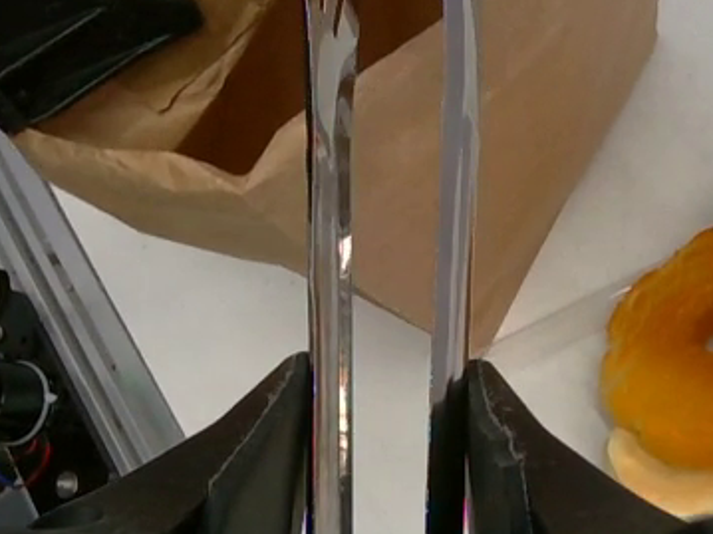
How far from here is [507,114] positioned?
0.304m

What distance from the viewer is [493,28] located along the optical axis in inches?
9.90

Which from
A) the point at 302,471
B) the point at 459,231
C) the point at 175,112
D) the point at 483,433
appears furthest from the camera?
the point at 175,112

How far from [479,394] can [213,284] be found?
1.671 feet

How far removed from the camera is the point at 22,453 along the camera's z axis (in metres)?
0.627

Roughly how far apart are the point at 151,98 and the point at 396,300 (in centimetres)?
14.2

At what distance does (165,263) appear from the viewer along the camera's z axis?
0.635 m

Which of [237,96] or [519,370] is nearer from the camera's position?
[237,96]

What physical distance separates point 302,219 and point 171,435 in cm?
36.5

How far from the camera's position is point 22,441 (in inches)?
24.30

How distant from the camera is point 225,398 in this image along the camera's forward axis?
0.582 metres

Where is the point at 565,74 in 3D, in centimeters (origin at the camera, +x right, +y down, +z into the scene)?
(9.1, -8.4, 33.3)

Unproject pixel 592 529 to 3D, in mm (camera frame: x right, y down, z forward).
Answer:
(22, 24, 70)

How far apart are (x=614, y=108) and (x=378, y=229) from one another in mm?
254

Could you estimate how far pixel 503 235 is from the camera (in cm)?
41.2

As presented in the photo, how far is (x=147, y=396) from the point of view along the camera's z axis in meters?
0.614

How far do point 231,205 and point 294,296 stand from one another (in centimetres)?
31.1

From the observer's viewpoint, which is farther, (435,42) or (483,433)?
(435,42)

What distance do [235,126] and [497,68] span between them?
0.432 ft

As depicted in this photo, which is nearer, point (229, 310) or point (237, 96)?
point (237, 96)

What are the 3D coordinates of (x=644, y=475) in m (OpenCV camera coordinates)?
(0.154, 0.112, 0.401)

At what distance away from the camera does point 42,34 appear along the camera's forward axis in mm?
293

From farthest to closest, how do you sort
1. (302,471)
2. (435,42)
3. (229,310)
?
(229,310)
(435,42)
(302,471)
